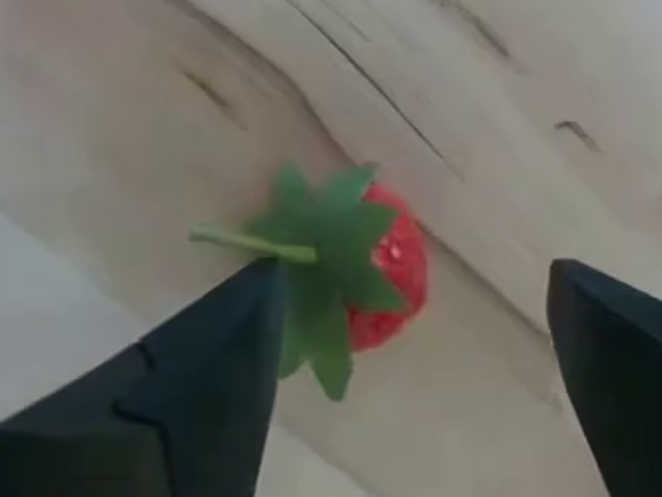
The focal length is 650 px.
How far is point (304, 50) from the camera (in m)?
0.132
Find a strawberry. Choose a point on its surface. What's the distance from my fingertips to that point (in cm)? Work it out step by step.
Where the fingertips would meet: pixel (438, 290), depth ≈ 10.9 cm
Strawberry: pixel (337, 228), depth ≈ 13.3 cm
Forward = object depth − fingertip depth = 13.3 − 10.9 = 2.4 cm
Right of the fingertips ≈ -1.8 cm
Down from the fingertips ≈ -0.9 cm
Total distance = √(forward² + right² + down²) = √(2.4² + (-1.8)² + (-0.9)²) = 3.1 cm
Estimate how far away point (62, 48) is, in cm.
12.3
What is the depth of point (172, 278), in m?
0.134
